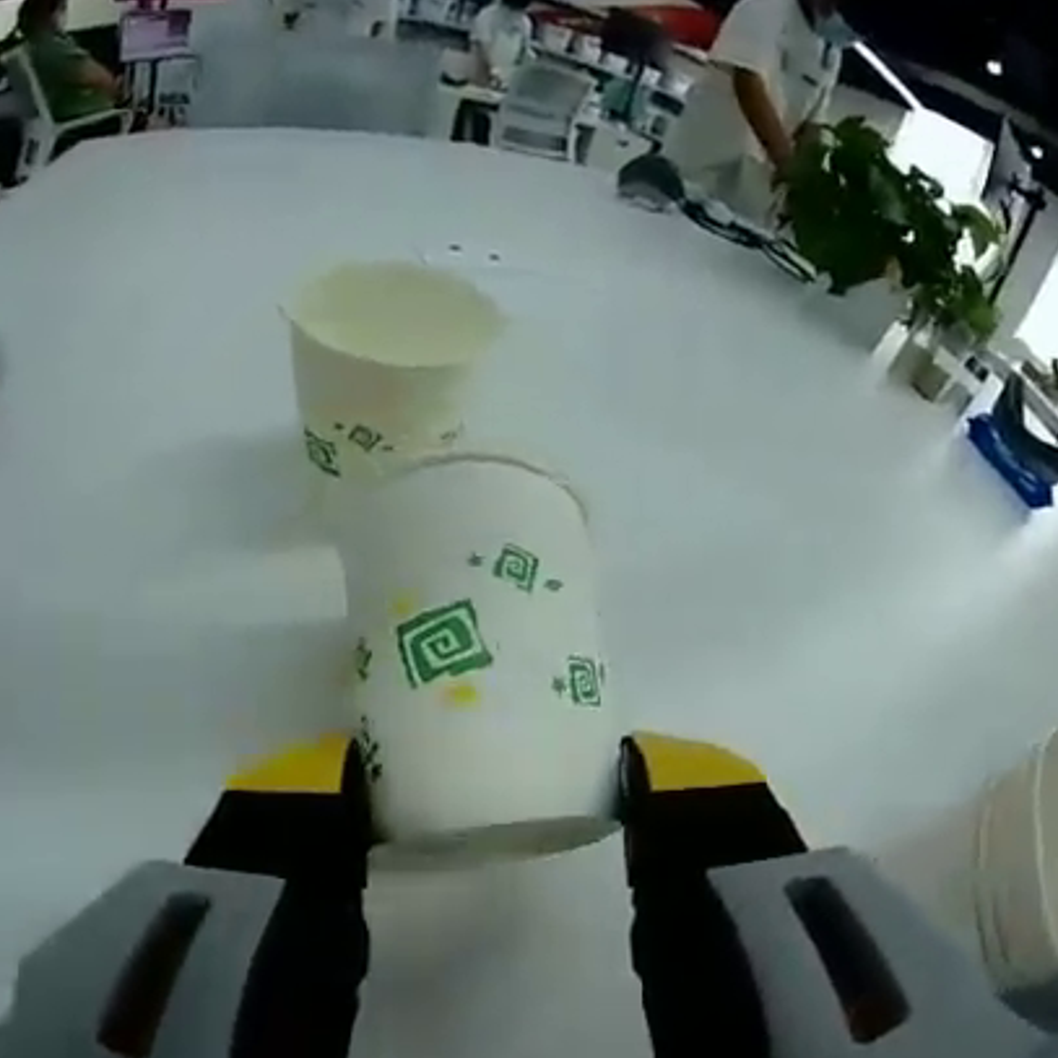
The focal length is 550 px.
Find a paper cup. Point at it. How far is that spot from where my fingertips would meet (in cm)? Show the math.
Where the fingertips would meet: at (477, 695), depth ≈ 12.4 cm
Paper cup: at (490, 736), depth ≈ 9.0 cm
Forward = object depth - fingertip depth = 9.0 - 12.4 = -3.4 cm
Right of the fingertips ≈ 0.3 cm
Down from the fingertips ≈ -0.6 cm
Distance = √(forward² + right² + down²) = √((-3.4)² + 0.3² + (-0.6)²) = 3.5 cm
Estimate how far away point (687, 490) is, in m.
0.280
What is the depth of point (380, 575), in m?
0.117
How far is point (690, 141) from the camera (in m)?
1.202
